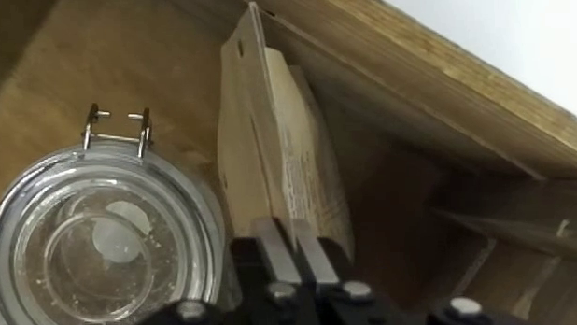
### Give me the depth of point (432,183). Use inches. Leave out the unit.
14.1

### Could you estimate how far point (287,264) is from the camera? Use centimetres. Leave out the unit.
14.8

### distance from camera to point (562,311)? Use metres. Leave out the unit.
0.250

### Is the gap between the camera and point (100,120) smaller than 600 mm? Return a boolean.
true

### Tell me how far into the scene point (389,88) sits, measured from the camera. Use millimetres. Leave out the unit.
267

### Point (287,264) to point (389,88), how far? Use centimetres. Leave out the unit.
13.5

